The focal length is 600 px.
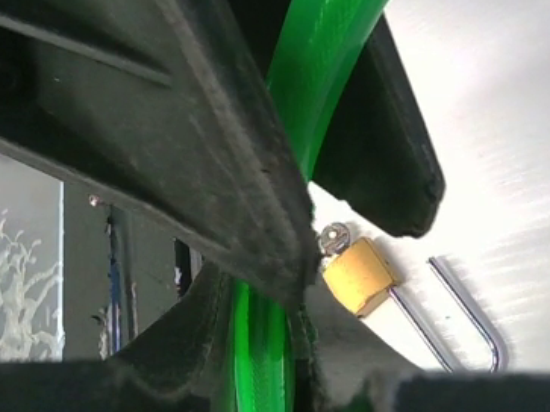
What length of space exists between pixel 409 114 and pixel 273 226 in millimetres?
36

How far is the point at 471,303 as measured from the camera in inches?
9.41

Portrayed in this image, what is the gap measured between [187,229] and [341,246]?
0.188 m

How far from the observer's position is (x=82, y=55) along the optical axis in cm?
9.9

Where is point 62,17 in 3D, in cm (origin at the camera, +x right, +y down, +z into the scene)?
(-3.6, -3.2, 9.8)

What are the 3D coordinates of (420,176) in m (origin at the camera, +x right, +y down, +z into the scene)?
(0.024, -0.005, 0.098)

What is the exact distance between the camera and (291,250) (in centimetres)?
8.0

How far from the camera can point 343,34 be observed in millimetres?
83

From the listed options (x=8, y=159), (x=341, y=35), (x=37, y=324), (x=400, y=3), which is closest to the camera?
(x=341, y=35)

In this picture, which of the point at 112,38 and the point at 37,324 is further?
the point at 37,324

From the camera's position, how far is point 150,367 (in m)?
0.075

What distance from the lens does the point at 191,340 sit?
0.087m

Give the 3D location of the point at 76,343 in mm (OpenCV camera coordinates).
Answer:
(-135, 93, 403)

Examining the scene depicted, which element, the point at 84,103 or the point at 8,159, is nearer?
the point at 84,103

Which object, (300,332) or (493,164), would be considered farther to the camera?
(493,164)

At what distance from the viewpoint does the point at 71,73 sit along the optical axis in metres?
0.103

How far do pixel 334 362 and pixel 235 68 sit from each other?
0.042 metres

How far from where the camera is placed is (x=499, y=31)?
0.255 meters

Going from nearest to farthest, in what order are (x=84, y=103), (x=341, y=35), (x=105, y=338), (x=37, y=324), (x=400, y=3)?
(x=341, y=35) < (x=84, y=103) < (x=400, y=3) < (x=105, y=338) < (x=37, y=324)

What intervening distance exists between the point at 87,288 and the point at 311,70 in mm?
355

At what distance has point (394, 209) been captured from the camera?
0.102 m

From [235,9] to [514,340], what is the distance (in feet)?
0.562

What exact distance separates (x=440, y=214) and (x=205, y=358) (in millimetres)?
194
